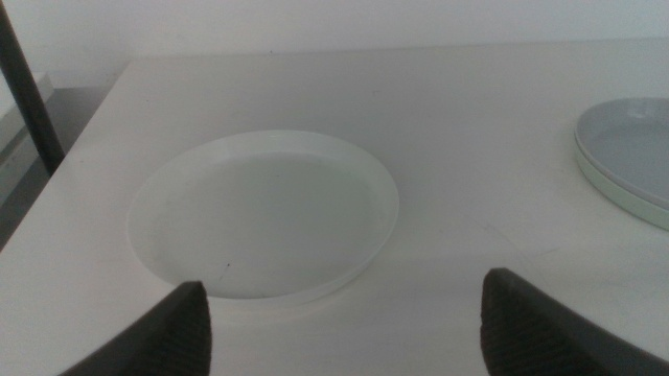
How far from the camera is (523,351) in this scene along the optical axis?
97mm

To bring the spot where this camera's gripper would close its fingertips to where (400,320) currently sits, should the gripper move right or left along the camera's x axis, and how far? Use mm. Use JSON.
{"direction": "right", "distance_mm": 34}

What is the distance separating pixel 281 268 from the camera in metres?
0.30

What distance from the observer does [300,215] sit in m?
0.35

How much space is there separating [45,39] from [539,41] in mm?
618

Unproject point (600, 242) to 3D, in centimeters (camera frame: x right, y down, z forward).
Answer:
(18.0, 3.7, 32.1)

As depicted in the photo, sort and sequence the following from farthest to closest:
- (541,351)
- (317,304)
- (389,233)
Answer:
1. (389,233)
2. (317,304)
3. (541,351)

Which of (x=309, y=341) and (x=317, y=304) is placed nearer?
(x=309, y=341)

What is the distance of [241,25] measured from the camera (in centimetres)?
57.8

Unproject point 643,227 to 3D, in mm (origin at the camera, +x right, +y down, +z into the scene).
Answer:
(216, 27, 332)

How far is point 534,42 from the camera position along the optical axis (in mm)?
619

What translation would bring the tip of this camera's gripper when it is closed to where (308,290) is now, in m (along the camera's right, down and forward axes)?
(-0.018, 0.028, 0.151)

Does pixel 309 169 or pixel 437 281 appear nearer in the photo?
pixel 437 281

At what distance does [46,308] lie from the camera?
0.29 meters

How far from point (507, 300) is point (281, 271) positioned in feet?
0.70

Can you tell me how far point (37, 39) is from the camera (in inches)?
22.50

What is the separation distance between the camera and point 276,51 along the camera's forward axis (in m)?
0.60

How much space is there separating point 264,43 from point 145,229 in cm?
34.1

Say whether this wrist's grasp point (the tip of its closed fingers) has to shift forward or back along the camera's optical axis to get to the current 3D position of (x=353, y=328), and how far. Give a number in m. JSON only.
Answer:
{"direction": "forward", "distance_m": 0.150}

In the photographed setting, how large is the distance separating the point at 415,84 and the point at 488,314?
1.466ft

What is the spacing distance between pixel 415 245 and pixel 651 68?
43.2cm

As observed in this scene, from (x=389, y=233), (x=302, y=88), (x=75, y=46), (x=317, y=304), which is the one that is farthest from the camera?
(x=75, y=46)

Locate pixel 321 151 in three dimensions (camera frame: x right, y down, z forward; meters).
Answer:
(-0.011, -0.031, 0.399)

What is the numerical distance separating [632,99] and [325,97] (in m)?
0.29

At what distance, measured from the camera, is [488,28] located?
1.969ft

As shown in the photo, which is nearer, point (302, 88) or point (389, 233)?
point (389, 233)

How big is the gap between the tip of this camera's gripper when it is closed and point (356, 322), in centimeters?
16.0
